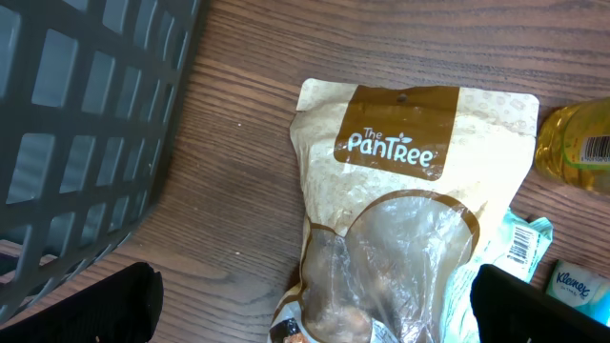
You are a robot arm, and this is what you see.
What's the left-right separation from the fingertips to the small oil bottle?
right by 174 mm
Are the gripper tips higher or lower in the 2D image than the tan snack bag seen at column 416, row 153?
lower
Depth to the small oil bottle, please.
199 mm
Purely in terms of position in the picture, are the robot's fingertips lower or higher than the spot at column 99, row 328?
higher
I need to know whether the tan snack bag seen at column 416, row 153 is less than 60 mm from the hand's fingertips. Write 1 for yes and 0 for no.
0
